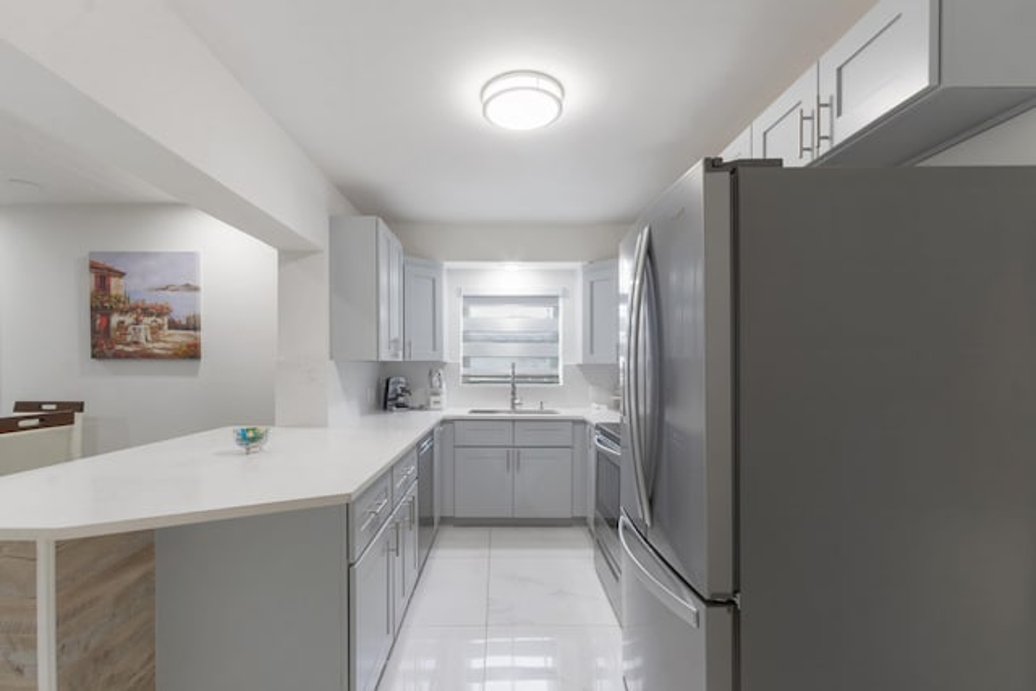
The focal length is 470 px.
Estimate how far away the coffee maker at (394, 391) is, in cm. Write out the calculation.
Edges: (394, 376), (394, 410)
True span ≈ 29.6 cm
Span in the image = 410 - 376 = 34 px
Distance from the camera = focal length × true span / span in the image = 470 × 29.6 / 34 = 409.2 cm
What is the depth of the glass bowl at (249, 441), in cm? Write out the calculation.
Edges: (234, 435), (268, 435)
True span ≈ 15.7 cm
Span in the image = 268 - 234 = 34 px
Distance from the camera = focal length × true span / span in the image = 470 × 15.7 / 34 = 217.0 cm
